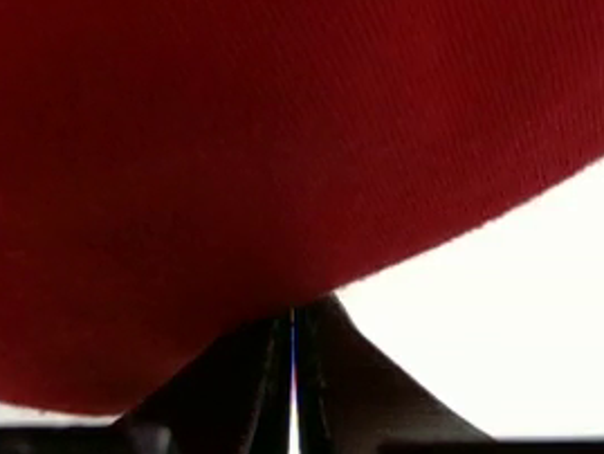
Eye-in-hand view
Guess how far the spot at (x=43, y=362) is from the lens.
121 mm
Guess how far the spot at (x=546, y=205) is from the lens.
206 mm
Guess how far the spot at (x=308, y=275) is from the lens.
119 mm
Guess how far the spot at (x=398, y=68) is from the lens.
104 mm
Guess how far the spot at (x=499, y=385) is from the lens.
235 mm
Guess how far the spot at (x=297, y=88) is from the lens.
103 mm
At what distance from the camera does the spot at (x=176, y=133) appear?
106 mm
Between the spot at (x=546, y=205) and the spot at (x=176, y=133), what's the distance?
123 mm
